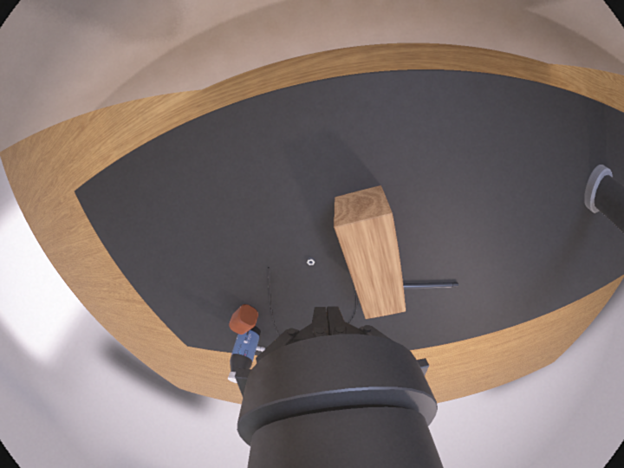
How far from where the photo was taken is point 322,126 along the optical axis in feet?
0.74

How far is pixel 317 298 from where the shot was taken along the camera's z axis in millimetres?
377

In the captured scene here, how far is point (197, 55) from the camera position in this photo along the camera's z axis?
37.0cm

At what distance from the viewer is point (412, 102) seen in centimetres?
19.7

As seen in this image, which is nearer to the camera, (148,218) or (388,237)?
(388,237)

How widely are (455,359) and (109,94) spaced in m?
3.10

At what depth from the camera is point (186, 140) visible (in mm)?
242

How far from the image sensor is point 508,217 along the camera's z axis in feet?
0.83

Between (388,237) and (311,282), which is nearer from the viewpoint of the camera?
(388,237)

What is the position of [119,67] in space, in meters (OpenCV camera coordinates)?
(-0.330, -0.285, 0.224)

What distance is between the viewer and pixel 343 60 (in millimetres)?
706

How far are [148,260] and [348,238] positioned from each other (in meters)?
0.39

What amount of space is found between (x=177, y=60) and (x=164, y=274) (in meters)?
0.46

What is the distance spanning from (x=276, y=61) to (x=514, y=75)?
1054 mm

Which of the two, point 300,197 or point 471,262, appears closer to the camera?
point 300,197

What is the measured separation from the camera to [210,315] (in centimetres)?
45.3

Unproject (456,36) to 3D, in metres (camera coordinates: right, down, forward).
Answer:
(0.479, -0.655, 0.465)
